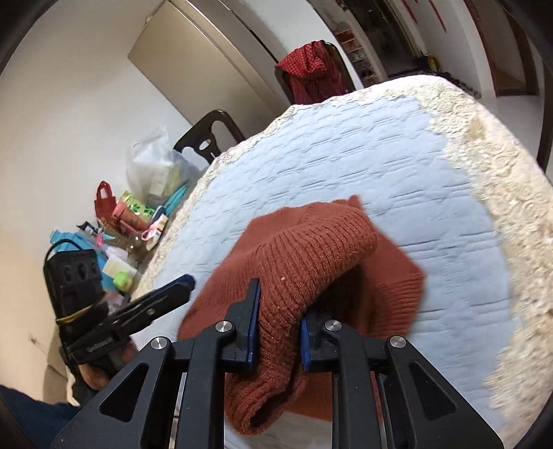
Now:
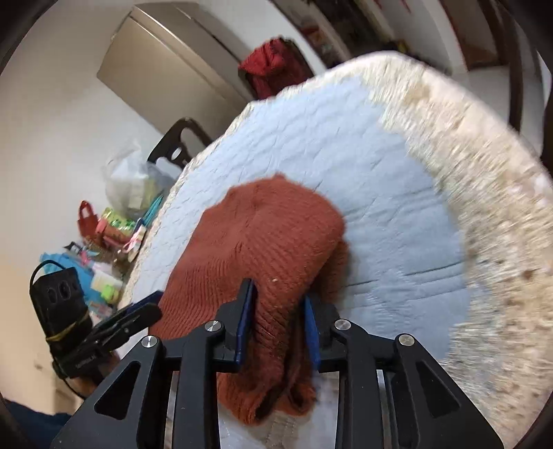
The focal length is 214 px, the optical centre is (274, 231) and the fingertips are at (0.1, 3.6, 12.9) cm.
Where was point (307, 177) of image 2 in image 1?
[373, 197]
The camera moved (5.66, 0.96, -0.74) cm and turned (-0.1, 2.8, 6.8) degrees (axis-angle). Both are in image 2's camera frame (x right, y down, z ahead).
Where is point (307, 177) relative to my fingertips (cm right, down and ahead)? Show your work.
Same point in image 1: (373, 197)
Lens distortion: too large to triangulate
Depth ≈ 22.1 cm
Right of the camera ≈ 3.5 cm
Down from the camera ≈ -5.9 cm
Offset = (right, down, depth) − fingertips = (3.5, -5.9, 22.1) − (0.1, 3.6, 12.9) = (3.4, -9.5, 9.2) cm
Is that point where the fingertips would close? no
